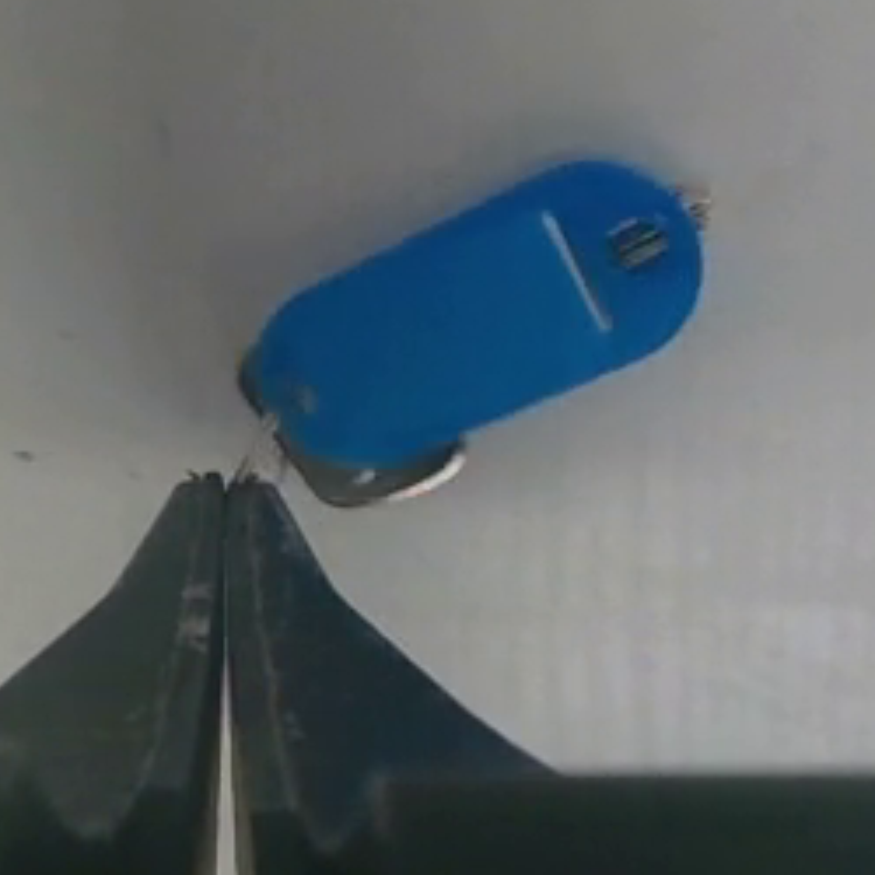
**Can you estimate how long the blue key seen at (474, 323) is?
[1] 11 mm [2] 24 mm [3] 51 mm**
3

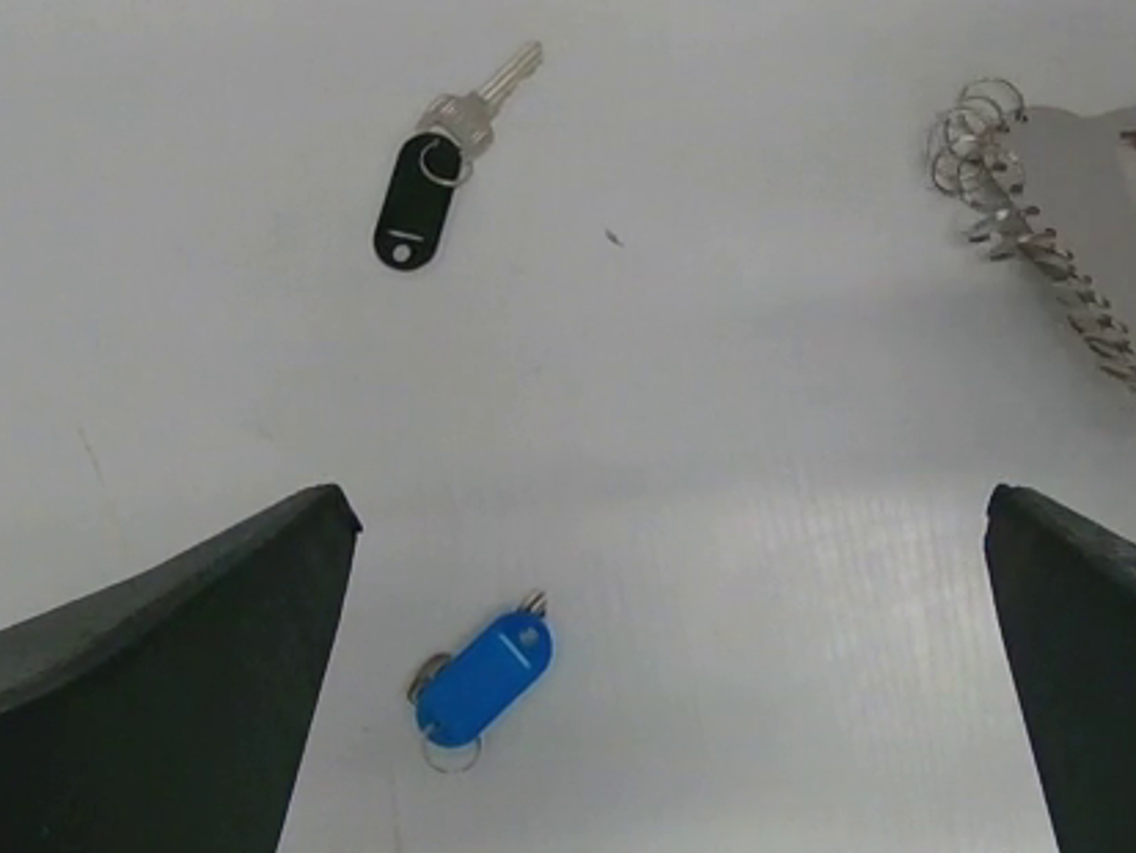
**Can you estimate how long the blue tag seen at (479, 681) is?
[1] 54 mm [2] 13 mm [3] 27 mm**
1

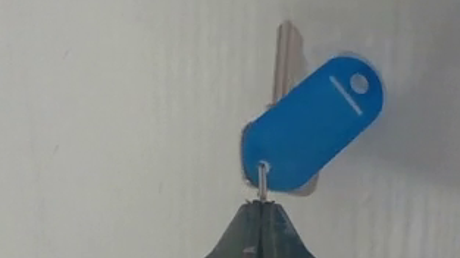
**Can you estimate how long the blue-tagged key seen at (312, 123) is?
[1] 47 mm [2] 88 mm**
1

